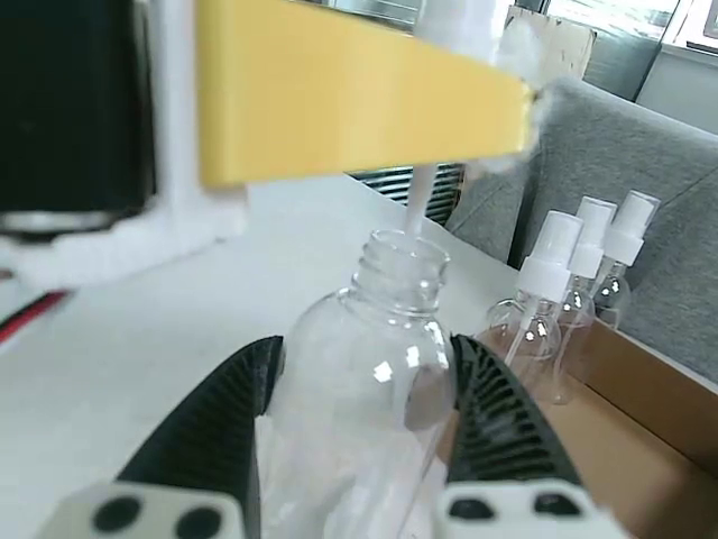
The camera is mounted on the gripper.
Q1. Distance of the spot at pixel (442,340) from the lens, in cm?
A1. 12.1

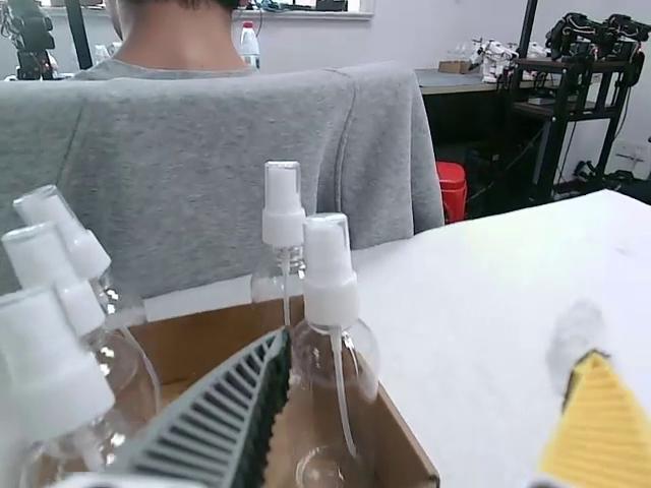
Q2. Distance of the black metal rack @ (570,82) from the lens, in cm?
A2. 181.9

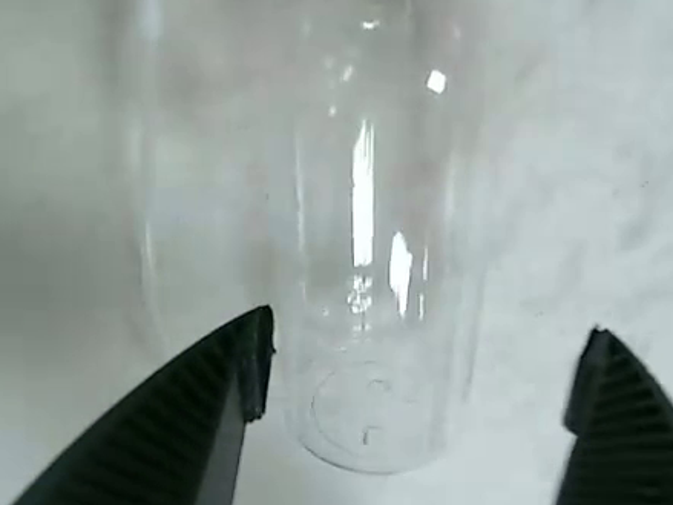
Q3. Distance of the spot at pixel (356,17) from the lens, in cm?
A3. 13.4

